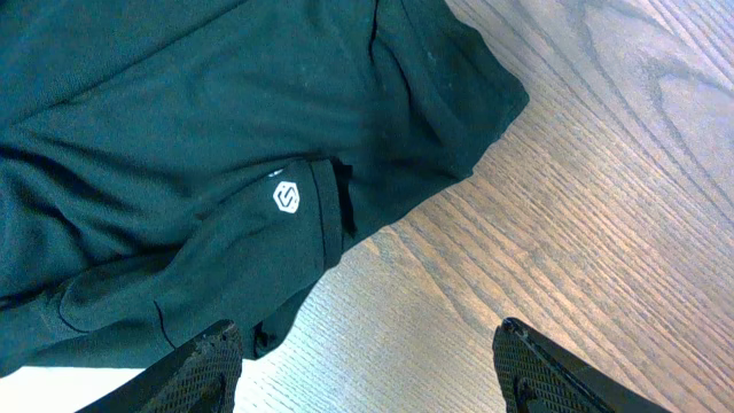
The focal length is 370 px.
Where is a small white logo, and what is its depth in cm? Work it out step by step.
Location: (287, 196)
Opposite edges: (286, 181), (286, 211)
Span in pixels = 211 − 181 = 30 px
Real span ≈ 1.8 cm
Depth = focal length × real span / span in pixels = 370 × 1.8 / 30 = 22.2 cm
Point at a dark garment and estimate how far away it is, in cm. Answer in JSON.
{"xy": [174, 98], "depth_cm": 24.9}
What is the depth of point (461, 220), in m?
0.276
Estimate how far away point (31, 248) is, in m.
0.232
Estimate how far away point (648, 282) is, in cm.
29.5
